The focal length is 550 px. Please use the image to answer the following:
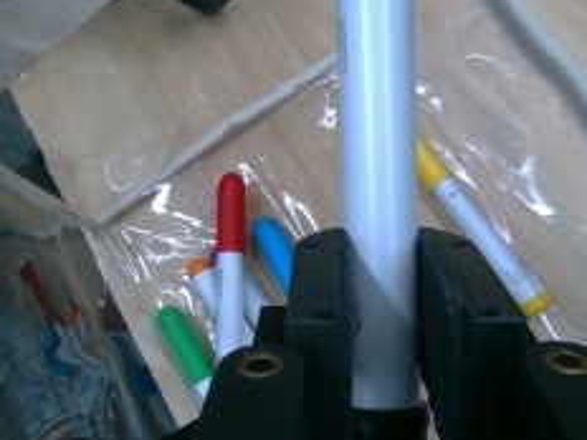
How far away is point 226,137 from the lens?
0.345 m

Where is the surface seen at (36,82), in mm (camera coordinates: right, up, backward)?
(-167, 90, -373)

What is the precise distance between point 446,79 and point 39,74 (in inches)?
10.39

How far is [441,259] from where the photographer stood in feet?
0.307

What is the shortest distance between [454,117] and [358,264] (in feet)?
0.803

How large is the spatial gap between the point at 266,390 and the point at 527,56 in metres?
0.331

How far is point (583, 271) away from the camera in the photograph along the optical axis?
0.978ft

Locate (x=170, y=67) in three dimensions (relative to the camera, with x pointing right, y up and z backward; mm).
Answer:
(-78, 99, -365)

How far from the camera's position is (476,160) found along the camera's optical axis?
0.323 meters

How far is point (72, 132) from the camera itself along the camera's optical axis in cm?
36.0

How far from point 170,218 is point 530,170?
21.6 cm

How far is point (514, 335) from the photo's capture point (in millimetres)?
75

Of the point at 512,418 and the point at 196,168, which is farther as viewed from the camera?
the point at 196,168

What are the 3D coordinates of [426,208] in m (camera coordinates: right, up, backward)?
(0.078, 0.007, -0.319)

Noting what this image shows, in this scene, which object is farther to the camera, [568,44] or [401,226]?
[568,44]

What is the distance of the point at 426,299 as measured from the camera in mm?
101

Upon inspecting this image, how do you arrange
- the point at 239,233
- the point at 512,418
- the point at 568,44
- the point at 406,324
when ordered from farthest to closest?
1. the point at 568,44
2. the point at 239,233
3. the point at 406,324
4. the point at 512,418

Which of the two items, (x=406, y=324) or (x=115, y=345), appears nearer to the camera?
(x=406, y=324)

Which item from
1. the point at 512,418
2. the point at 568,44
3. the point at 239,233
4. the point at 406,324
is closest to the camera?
the point at 512,418

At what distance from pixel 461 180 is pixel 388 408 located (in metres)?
0.242

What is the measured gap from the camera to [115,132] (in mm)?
357

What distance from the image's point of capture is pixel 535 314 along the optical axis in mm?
287
